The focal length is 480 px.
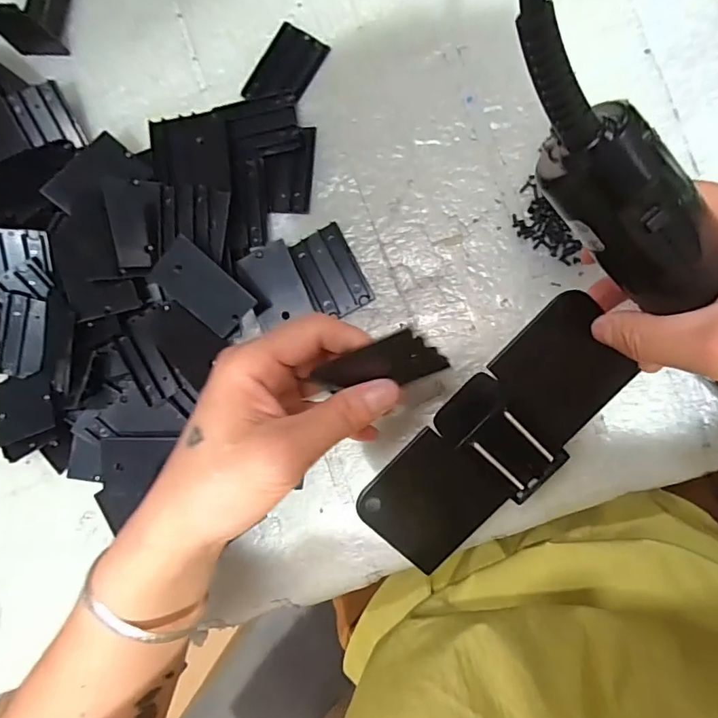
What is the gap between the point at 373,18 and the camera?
312mm

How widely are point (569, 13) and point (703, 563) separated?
0.325 meters

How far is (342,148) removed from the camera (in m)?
0.311

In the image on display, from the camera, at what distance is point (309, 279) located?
30.6cm

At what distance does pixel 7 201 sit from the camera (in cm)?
32.7

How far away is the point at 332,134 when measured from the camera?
0.312 meters

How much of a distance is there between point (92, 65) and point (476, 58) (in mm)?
265

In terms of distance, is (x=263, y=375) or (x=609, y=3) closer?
(x=263, y=375)

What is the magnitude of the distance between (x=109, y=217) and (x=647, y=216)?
0.932 feet

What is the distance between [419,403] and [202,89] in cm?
25.0

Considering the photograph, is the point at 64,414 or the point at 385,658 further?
the point at 64,414

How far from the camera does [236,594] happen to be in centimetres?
31.1

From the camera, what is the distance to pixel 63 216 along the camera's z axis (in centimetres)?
31.2

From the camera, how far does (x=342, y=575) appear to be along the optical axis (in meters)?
0.297

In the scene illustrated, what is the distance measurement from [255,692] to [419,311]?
1.220 metres

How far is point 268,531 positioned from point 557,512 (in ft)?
0.584

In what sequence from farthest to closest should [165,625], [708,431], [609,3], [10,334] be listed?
[10,334]
[609,3]
[708,431]
[165,625]

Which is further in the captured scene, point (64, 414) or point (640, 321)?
point (64, 414)

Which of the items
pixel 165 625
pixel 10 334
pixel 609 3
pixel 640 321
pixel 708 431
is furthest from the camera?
pixel 10 334

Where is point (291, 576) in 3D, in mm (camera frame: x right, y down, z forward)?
(-42, 139, 304)

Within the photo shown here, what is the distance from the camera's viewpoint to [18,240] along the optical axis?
31.1cm

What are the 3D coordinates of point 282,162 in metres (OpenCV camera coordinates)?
(-0.047, -0.123, 0.313)

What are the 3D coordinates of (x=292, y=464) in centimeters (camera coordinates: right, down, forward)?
(-2.7, 4.5, 20.4)
